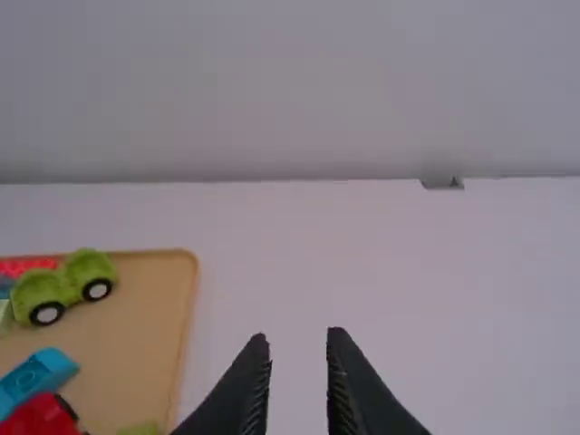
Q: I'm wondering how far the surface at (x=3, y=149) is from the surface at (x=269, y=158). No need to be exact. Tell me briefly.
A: Around 16 inches.
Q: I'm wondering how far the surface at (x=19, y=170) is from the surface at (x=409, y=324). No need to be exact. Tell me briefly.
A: Around 25 inches.
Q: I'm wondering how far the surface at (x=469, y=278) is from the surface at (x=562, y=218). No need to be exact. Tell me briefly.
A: Around 8 inches.
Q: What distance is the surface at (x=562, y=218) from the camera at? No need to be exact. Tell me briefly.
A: 20 inches.
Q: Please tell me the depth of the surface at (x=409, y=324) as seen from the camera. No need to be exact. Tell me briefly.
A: About 14 inches from the camera.
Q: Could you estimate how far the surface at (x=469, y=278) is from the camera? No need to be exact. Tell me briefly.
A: Its depth is about 16 inches.
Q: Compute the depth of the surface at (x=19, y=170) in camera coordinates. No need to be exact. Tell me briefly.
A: 22 inches from the camera.
